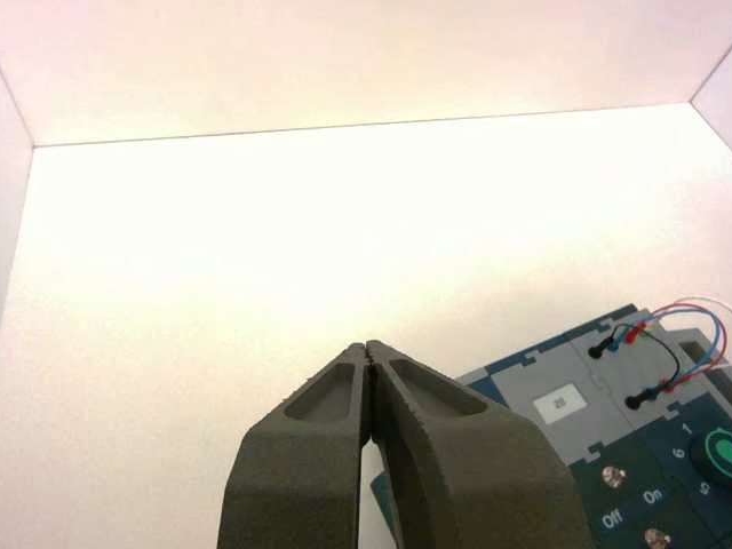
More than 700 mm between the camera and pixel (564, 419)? no
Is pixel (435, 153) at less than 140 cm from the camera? yes
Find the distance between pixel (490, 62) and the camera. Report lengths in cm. It's about 78.3 cm away.
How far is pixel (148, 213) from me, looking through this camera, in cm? Roughly 66.5 cm from the viewpoint.
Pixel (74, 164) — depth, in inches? Depth: 27.6 in.
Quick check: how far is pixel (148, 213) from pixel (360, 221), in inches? approx 11.6 in
